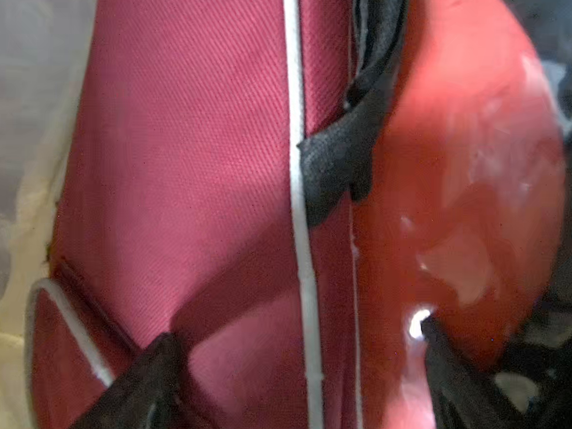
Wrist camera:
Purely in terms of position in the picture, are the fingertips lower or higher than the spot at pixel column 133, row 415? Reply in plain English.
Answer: The fingertips are higher in the picture.
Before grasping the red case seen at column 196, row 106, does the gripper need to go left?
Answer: Yep.
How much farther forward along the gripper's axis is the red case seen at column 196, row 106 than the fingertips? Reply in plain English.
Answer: Moving straight along its axis, the tool tip reaches the level of the red case seen at column 196, row 106 after 2.3cm.
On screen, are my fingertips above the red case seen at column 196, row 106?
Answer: Nope.
